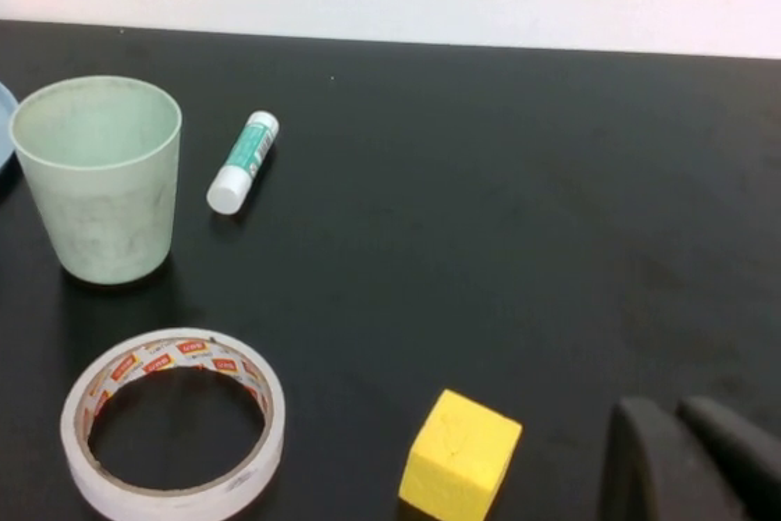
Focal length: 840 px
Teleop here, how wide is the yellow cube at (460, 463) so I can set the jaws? approximately 3.7 centimetres
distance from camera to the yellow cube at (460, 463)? approximately 33.4 centimetres
